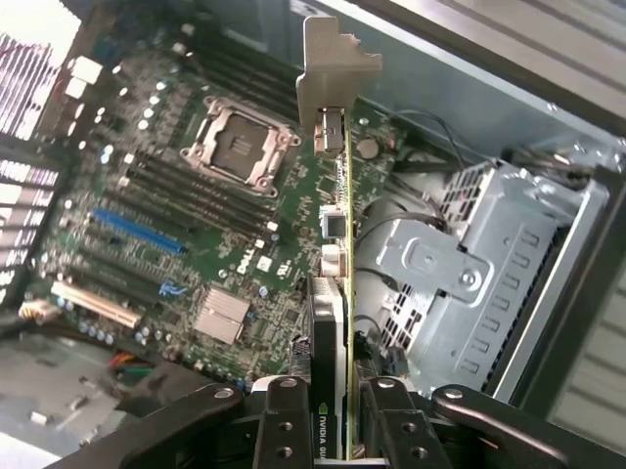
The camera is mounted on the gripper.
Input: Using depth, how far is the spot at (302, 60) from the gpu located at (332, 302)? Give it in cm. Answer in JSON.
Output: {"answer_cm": 28.1}
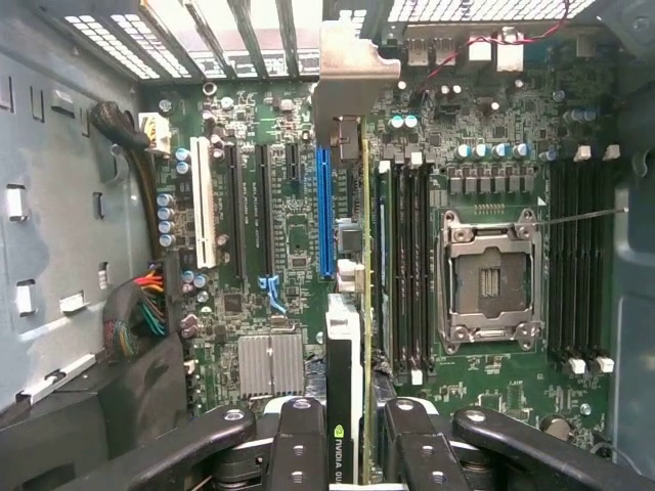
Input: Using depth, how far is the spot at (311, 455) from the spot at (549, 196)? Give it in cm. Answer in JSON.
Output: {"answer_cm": 27.0}
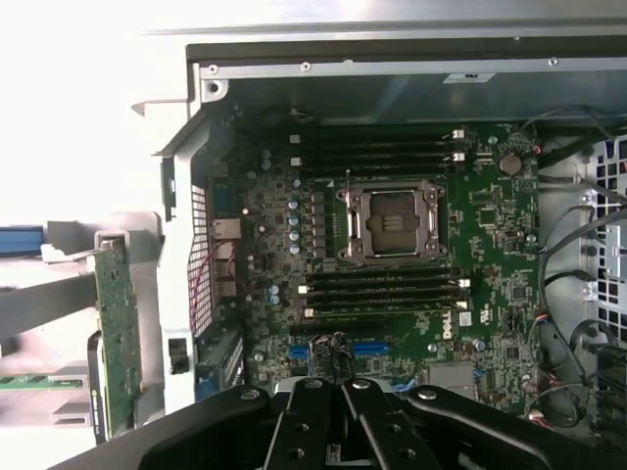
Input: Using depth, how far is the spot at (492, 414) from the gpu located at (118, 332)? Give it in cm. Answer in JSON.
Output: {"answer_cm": 30.4}
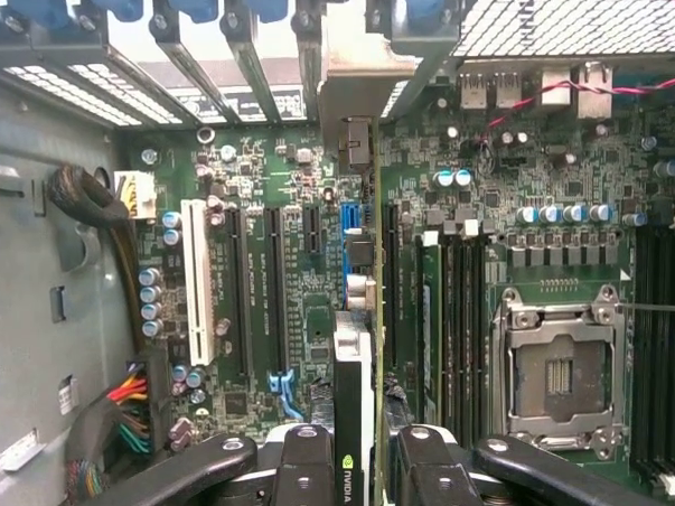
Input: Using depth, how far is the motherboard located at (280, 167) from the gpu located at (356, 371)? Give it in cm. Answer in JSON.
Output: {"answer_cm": 14.3}
